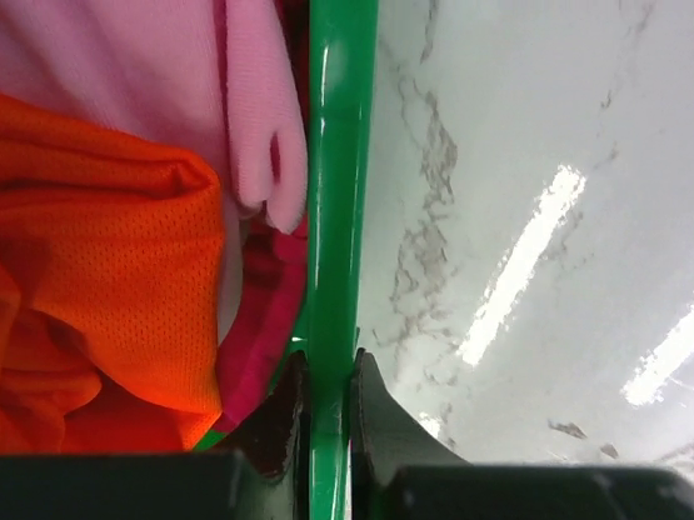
Query: Going by the picture, should the orange-red t-shirt at pixel (70,249) be shifted left or right to make it more off-centre?
Result: left
Query: Poking the orange-red t-shirt at pixel (70,249) so it moves toward the image's vertical centre line: right or left side?
Result: left
